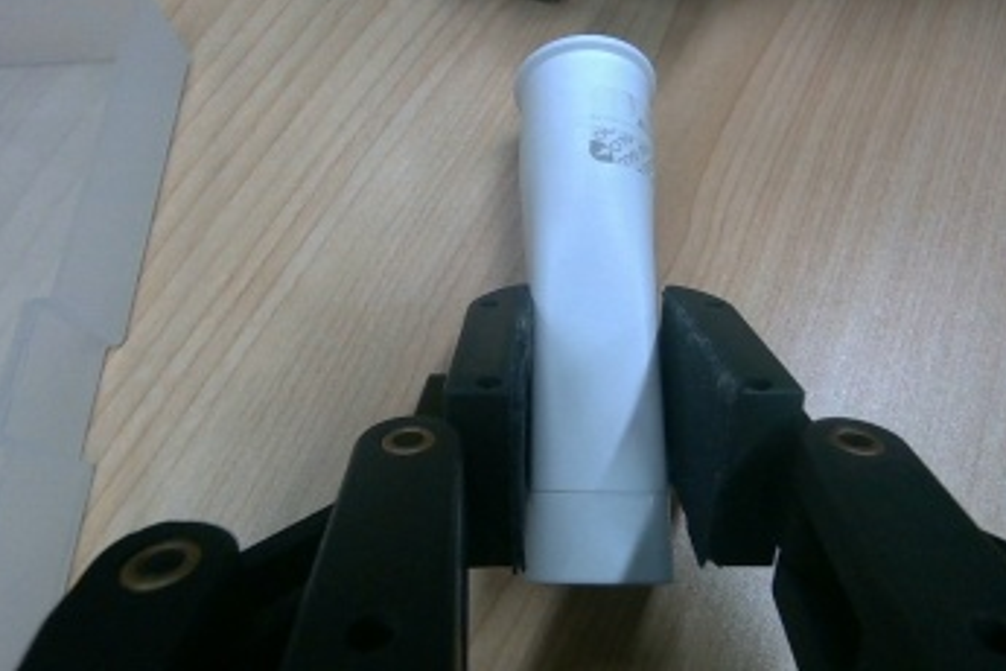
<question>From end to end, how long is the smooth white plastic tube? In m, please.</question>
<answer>0.076</answer>
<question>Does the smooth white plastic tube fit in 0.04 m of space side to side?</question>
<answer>Yes.</answer>
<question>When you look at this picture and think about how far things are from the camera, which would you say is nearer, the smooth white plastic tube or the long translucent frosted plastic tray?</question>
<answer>smooth white plastic tube</answer>
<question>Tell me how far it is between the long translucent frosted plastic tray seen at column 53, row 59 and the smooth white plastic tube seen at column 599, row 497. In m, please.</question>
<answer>0.159</answer>
